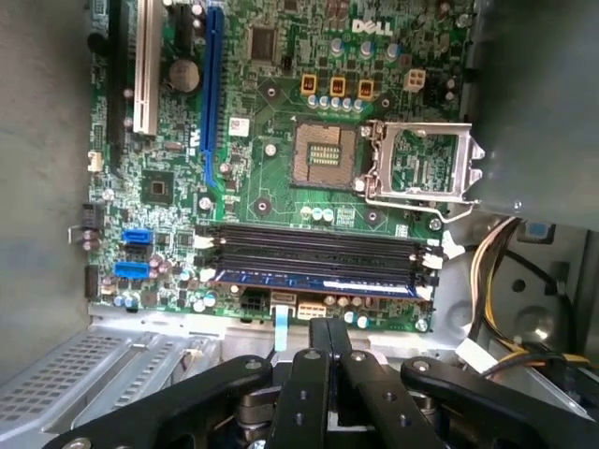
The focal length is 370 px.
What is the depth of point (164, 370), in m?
0.223
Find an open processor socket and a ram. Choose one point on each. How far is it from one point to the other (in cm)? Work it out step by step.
Open processor socket: at (322, 151), depth ≈ 24.6 cm
Ram: at (308, 280), depth ≈ 24.4 cm
Gap across the image ≈ 8.6 cm
Depth gap = 24.6 - 24.4 = 0.2 cm
Distance = √(gap across the image² + depth gap²) = √(8.6² + 0.2²) = 8.6 cm
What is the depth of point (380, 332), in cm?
27.4
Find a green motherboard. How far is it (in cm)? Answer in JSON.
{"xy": [280, 123], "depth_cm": 24.5}
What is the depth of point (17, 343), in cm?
20.3
